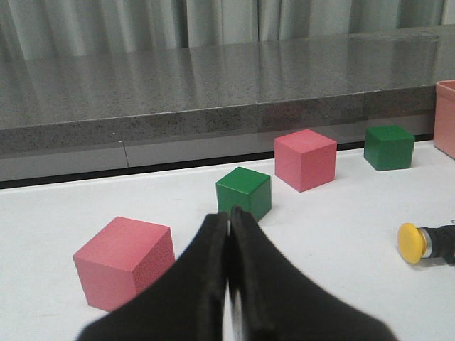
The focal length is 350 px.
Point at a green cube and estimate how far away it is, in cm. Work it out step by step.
Pixel: (245, 188)
Opposite edges: (216, 186), (271, 199)
Size in pixels = √((271 - 216)² + (199 - 186)²) = 57 px
True size ≈ 7.0 cm
Distance = focal length × true size / size in pixels = 350 × 7.0 / 57 = 43.0 cm
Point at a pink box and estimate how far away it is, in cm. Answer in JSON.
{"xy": [129, 255], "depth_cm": 29.7}
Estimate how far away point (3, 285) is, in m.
0.357
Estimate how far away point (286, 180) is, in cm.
48.9
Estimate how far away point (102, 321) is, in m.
0.057
